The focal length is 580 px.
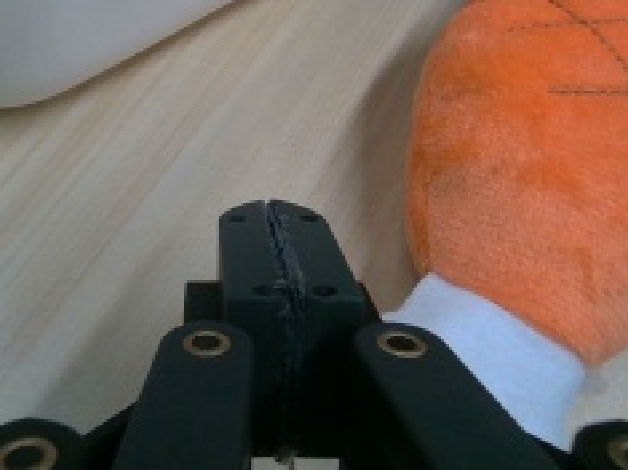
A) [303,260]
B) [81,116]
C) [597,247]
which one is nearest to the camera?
[303,260]

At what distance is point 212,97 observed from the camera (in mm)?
165

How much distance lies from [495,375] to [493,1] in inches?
3.54

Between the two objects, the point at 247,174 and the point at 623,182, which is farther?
the point at 247,174

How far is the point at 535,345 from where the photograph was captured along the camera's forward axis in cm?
11.7

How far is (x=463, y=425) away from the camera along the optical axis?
6.1 cm

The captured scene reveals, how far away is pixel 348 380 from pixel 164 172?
0.092 m

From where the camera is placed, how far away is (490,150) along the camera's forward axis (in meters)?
0.126

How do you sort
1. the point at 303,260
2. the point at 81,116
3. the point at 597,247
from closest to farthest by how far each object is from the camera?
1. the point at 303,260
2. the point at 597,247
3. the point at 81,116

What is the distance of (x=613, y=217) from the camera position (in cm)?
12.2

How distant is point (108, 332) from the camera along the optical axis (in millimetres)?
127

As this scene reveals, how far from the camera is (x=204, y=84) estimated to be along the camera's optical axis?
0.167 metres

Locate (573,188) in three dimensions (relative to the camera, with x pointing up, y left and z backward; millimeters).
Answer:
(9, -49, -122)

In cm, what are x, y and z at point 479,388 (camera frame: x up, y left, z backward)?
(-1.7, -1.8, -6.8)

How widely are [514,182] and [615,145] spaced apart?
0.021m

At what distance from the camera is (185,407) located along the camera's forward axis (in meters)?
0.060

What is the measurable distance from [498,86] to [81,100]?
0.350 feet

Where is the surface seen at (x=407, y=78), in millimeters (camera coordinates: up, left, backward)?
(49, -28, -188)

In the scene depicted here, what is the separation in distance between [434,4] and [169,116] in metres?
0.107

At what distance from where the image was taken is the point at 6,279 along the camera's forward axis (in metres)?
0.126

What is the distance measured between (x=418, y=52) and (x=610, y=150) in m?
0.086

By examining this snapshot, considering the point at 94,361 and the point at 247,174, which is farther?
the point at 247,174
